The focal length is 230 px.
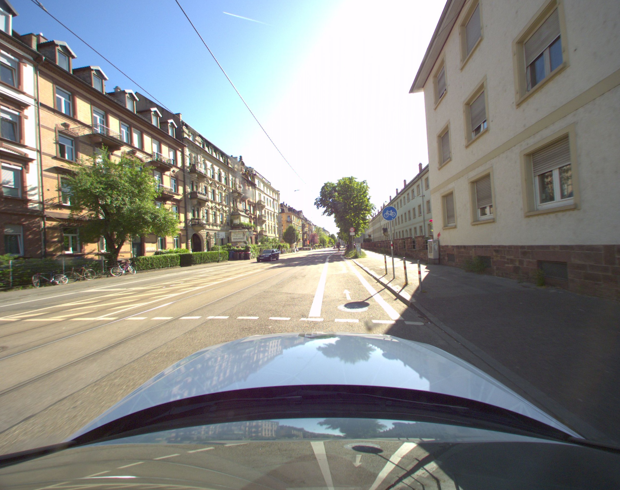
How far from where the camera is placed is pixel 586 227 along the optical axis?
4.79 meters

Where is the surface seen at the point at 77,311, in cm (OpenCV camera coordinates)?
(-704, 199, 689)

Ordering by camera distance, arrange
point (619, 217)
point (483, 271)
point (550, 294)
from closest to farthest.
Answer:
1. point (619, 217)
2. point (550, 294)
3. point (483, 271)

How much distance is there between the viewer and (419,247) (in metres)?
15.9

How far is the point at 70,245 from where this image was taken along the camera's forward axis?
18.2 m

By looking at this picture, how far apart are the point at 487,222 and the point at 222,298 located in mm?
9333

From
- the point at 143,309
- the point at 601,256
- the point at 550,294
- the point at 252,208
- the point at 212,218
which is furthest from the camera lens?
the point at 252,208

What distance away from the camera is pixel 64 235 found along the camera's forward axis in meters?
17.7

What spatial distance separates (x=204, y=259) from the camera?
2570 cm

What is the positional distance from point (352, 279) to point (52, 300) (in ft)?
39.4

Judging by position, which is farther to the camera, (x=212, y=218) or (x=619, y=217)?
(x=212, y=218)

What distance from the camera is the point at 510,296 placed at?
17.7 ft

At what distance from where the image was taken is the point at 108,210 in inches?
637

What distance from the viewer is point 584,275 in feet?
15.9

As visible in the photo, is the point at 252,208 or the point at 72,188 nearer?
the point at 72,188

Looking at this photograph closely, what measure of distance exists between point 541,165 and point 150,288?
48.8 feet

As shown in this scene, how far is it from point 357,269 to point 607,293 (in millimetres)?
10408

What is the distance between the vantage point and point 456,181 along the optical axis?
10057 mm

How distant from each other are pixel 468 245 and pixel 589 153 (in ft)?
16.7

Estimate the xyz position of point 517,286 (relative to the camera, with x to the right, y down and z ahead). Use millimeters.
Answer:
(5398, 1115, 6167)

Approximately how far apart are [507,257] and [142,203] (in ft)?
69.1

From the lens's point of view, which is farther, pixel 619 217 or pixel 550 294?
pixel 550 294

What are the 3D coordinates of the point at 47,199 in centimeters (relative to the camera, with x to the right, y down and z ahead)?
(-1925, -313, 1674)
